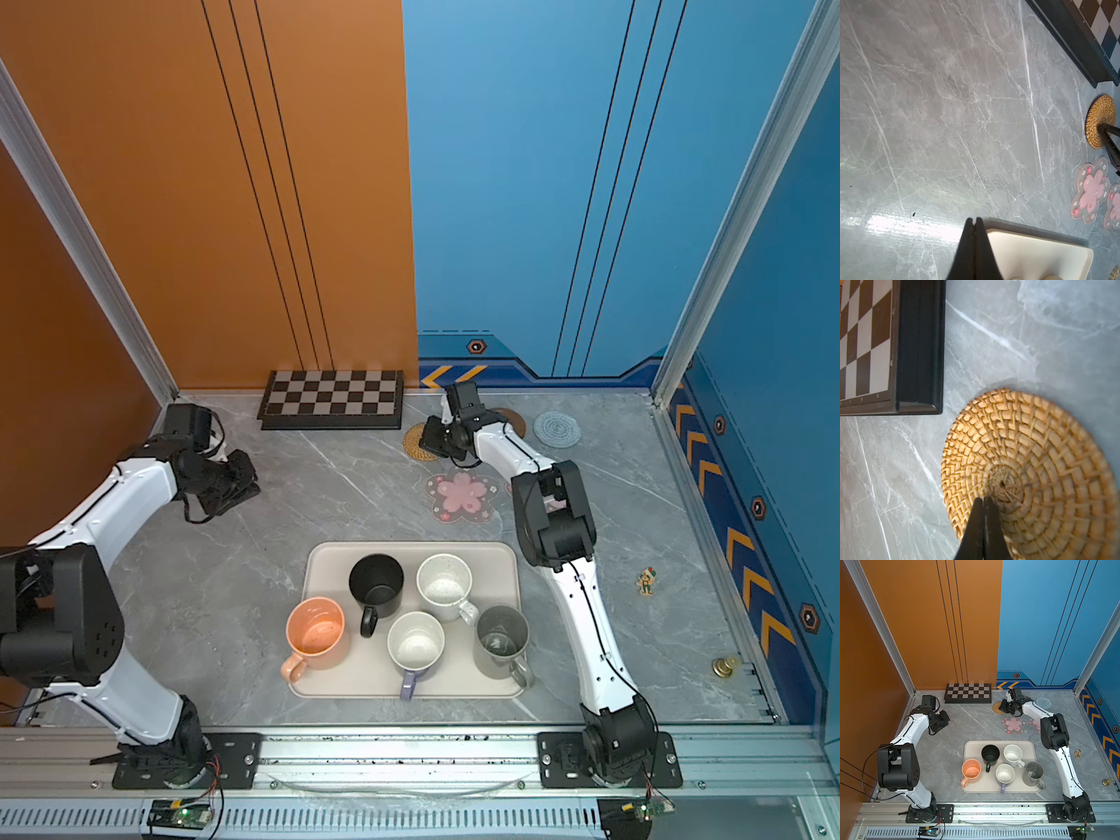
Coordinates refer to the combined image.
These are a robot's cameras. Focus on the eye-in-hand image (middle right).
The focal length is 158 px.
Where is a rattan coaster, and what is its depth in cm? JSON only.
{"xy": [1031, 473], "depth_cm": 8.0}
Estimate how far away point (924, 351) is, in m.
0.124
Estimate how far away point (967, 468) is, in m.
0.107
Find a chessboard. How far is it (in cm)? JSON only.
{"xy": [861, 352], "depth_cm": 15.0}
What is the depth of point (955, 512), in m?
0.112
